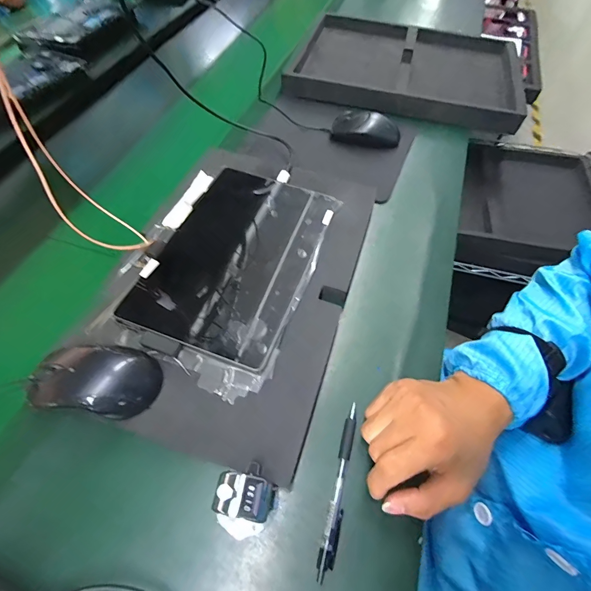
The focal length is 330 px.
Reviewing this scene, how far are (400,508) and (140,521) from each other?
0.221m

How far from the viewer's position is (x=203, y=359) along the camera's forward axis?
0.329m

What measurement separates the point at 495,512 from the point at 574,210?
2.036 feet

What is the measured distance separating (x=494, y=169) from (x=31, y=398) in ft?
2.823

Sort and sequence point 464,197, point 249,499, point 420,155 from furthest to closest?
point 464,197
point 420,155
point 249,499

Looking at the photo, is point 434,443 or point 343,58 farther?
point 343,58

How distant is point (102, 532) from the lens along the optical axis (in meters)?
0.279

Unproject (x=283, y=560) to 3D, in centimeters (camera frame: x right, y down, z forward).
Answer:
(-1.0, 21.4, 26.6)

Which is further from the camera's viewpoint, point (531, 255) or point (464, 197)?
point (464, 197)

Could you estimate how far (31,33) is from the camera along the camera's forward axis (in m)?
0.761

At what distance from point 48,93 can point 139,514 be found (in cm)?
78.3

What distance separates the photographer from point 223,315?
0.837 meters

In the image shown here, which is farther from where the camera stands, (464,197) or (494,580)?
(464,197)

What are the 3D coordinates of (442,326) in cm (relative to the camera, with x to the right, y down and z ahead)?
(17.2, 3.6, 38.9)

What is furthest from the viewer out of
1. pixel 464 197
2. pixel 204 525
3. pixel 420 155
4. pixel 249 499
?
pixel 464 197

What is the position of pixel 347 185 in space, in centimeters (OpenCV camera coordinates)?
(7.5, -15.7, 48.3)

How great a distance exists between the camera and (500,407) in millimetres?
294

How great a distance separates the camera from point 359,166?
0.526m

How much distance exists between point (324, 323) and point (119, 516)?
0.251 meters

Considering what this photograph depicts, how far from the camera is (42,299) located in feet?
2.335

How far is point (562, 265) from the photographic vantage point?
36.7 cm

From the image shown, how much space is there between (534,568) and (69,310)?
0.870 meters

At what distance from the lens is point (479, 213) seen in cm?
64.0
